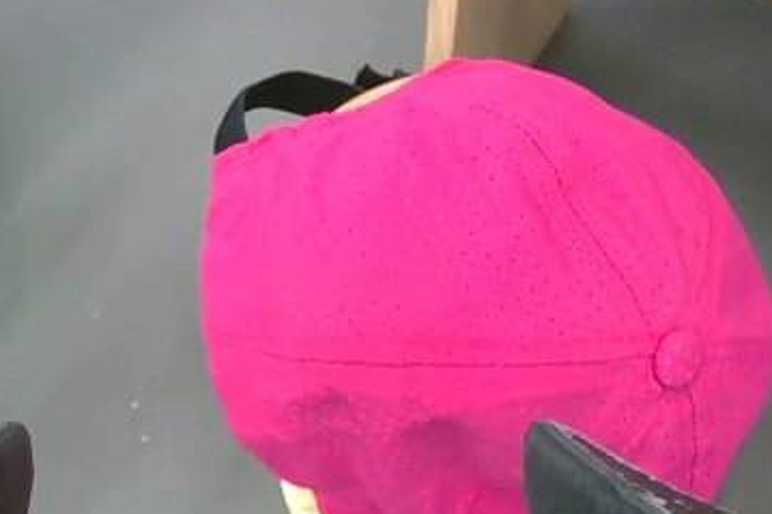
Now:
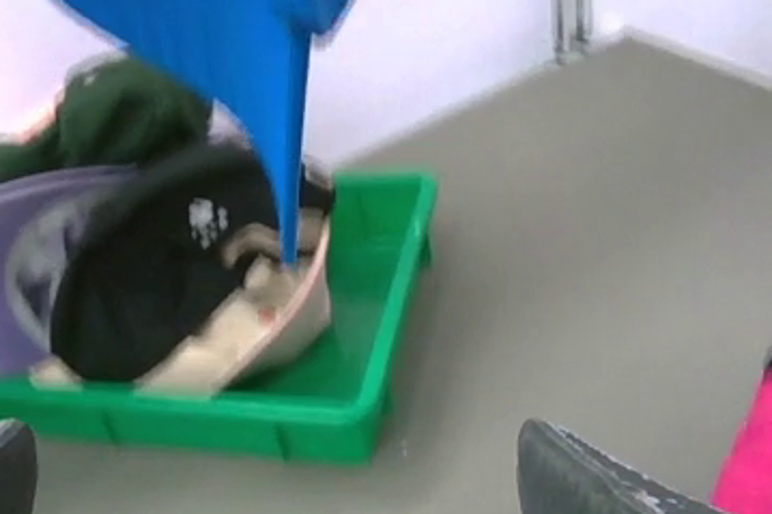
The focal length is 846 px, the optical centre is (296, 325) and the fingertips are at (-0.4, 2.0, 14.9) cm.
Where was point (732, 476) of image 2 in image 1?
[208, 250]
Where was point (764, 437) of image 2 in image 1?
[223, 211]
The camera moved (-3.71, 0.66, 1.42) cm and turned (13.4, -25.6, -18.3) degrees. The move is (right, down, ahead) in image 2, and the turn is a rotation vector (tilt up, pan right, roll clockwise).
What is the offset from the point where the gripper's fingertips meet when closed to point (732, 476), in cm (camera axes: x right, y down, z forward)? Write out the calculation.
In image 1: (208, 250)
Lens distortion: small
With the camera's turn undone = (208, 250) rotated by (-13.4, 25.6, 18.3) degrees = (591, 489)
Shift in x = 591 - 732 = -141 px
Pixels from centre = 591 - 296 = 295 px
Depth = (focal length * move right - pixels from centre * move ahead) / shift = (846 * (-3.71) - 295 * 1.42) / (-141) = (-3138.66 - 418.9) / (-141) = -3557.56 / (-141) = 25.2 cm
Right of the camera = (x - centre x) * depth / focal length = (732 - 296) * 25.2 / 846 = 13.0 cm
Down from the camera = (y - centre y) * depth / focal length = (476 - 325) * 25.2 / 846 = 4.5 cm
Offset = (right, down, depth) - fingertips = (13.0, 4.5, 25.2) - (-0.4, 2.0, 14.9) = (13.4, 2.5, 10.3) cm
Between the fingers? no
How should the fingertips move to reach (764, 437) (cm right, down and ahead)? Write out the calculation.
In image 1: (223, 211)
Lens distortion: small
With the camera's turn undone = (223, 211) rotated by (-13.4, 25.6, 18.3) degrees = (620, 455)
Shift in x = 620 - 764 = -144 px
Pixels from centre = 620 - 296 = 324 px
Depth = (focal length * move right - pixels from centre * move ahead) / shift = (846 * (-3.71) - 324 * 1.42) / (-144) = (-3138.66 - 460.08) / (-144) = -3598.74 / (-144) = 25.0 cm
Right of the camera ~ 14.0 cm
Down from the camera ~ 3.3 cm
Offset = (right, down, depth) - fingertips = (14.0, 3.3, 25.0) - (-0.4, 2.0, 14.9) = (14.4, 1.3, 10.1) cm
Between the fingers? no
